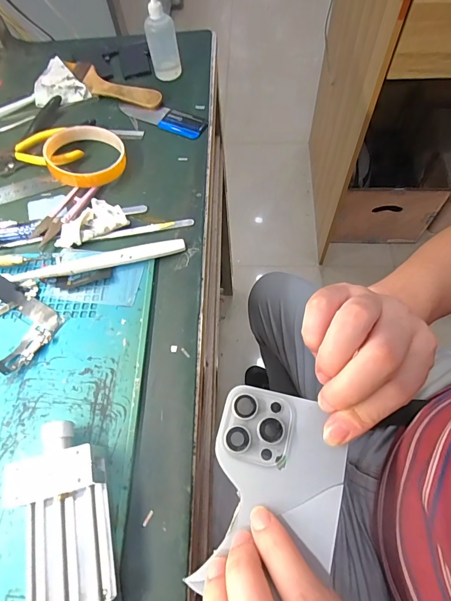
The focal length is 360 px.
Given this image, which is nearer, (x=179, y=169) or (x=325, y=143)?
(x=179, y=169)

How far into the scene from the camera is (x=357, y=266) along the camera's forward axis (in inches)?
47.68

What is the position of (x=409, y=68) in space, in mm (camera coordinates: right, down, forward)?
(323, -408, 633)

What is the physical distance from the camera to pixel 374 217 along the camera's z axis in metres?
1.11

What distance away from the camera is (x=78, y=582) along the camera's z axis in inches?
8.90

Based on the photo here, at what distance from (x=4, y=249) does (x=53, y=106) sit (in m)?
0.21

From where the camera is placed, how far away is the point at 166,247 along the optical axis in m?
0.34

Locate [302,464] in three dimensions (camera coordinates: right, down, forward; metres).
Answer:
(0.044, 0.094, 0.207)

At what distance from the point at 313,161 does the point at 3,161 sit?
112.4cm

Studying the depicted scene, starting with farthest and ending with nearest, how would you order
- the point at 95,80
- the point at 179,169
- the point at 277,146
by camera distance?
the point at 277,146 → the point at 95,80 → the point at 179,169

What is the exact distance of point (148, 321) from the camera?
31.4 centimetres

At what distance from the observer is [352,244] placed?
122.8 centimetres

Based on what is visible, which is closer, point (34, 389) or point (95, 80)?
point (34, 389)

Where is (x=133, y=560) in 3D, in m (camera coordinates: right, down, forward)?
(-0.061, 0.173, 0.239)

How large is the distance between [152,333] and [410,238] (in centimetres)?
113.8

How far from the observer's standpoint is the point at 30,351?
0.30 m

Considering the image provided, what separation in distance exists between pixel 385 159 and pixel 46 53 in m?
1.11

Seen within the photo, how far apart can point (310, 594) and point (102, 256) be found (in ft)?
0.95

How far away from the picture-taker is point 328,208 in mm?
1128

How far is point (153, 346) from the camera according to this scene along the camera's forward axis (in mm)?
304

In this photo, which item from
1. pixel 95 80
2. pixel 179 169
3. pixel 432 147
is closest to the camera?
pixel 179 169

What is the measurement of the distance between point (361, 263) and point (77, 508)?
45.06 inches

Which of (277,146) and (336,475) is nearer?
(336,475)
